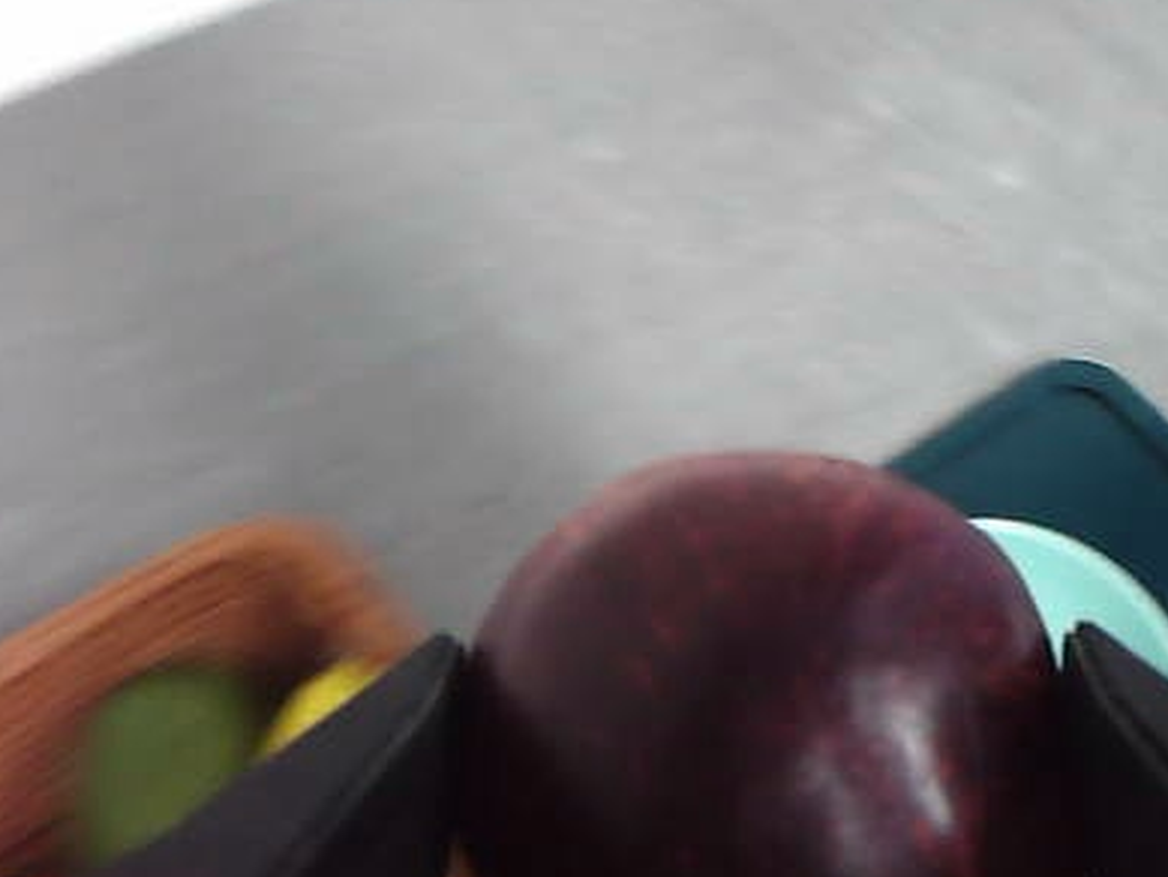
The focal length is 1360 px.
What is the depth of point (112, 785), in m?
0.371
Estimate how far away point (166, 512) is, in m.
0.489
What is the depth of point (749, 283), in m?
0.559
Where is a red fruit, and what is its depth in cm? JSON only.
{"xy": [770, 806], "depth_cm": 9.7}
